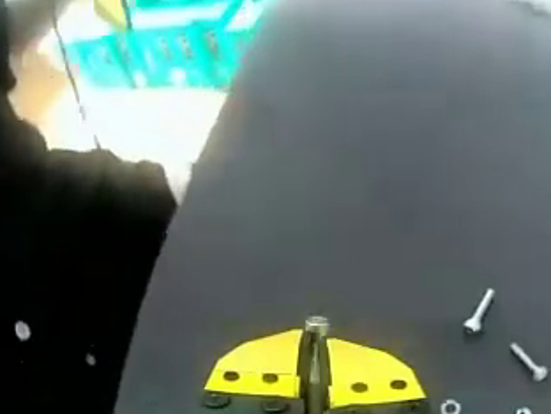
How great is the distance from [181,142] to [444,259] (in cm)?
123.7

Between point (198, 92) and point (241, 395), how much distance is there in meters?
1.456

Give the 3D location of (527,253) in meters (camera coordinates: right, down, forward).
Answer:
(0.134, 0.030, 0.169)

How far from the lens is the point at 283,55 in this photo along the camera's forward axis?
0.924 ft

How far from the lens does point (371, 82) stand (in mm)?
250

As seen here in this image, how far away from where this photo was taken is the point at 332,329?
0.175 m

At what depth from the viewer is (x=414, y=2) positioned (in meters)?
0.294

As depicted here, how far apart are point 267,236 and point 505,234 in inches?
5.22

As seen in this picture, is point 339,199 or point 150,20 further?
point 150,20

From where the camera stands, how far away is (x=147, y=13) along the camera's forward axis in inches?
48.28

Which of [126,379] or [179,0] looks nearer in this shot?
[126,379]

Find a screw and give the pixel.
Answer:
(315, 335)

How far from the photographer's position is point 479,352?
0.152m

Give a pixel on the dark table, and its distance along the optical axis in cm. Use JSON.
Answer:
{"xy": [412, 168], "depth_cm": 21.0}

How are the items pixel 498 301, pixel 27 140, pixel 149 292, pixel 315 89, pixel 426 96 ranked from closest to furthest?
pixel 498 301 < pixel 149 292 < pixel 426 96 < pixel 315 89 < pixel 27 140

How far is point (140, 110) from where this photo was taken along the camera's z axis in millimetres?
1438

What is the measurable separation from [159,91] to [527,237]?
4.998ft

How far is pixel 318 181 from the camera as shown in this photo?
0.218 m

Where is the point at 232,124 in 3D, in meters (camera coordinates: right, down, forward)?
(-0.030, -0.056, 0.253)
